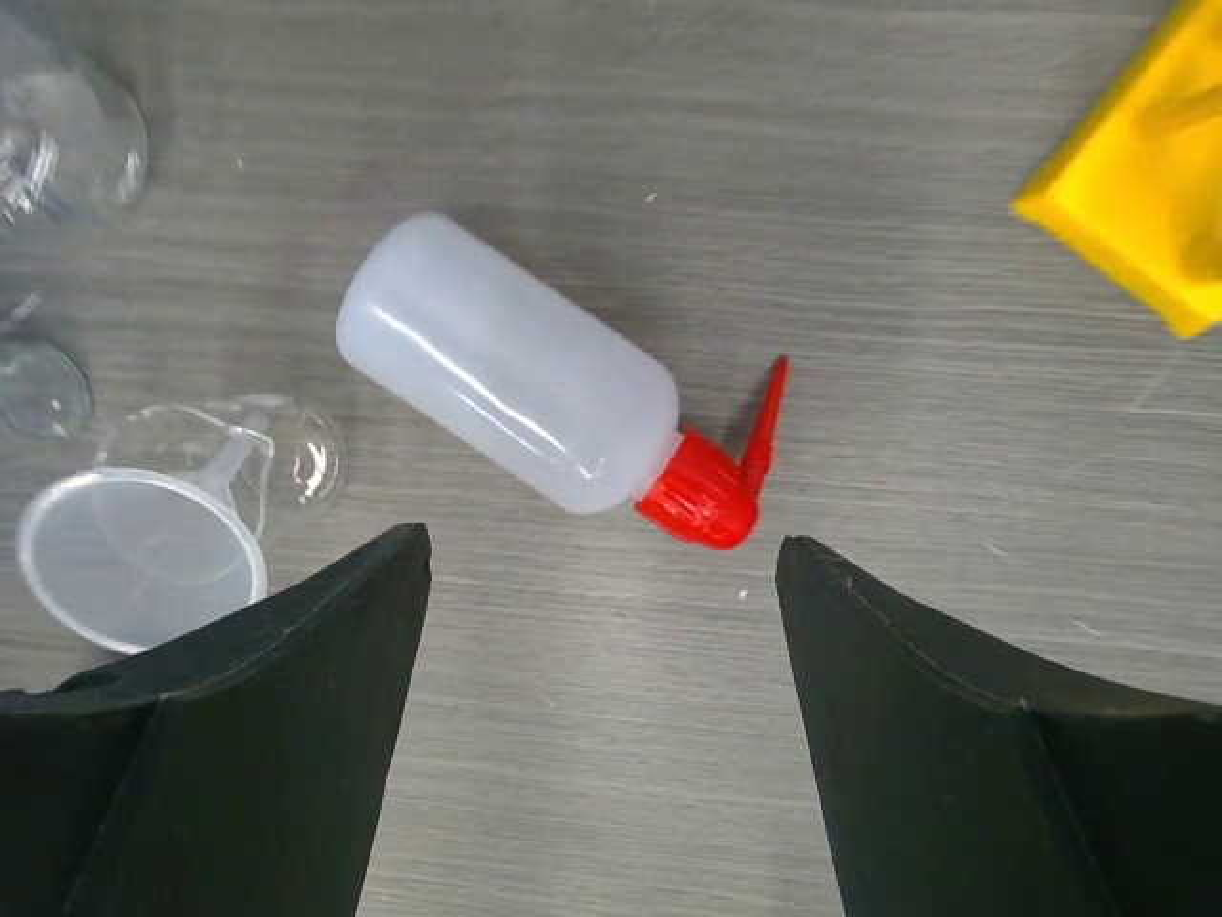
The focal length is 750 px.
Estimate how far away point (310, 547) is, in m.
0.30
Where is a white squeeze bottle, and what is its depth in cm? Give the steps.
Position in the image: (447, 323)
Opposite edges: (347, 297), (766, 472)
Size in the image = √((766 - 347)² + (472 - 297)²) = 454 px
Actual size ≈ 14.8 cm
Depth = focal length · actual size / size in the image = 750 · 14.8 / 454 = 24.4 cm
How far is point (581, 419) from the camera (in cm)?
23.2
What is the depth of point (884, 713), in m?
0.09
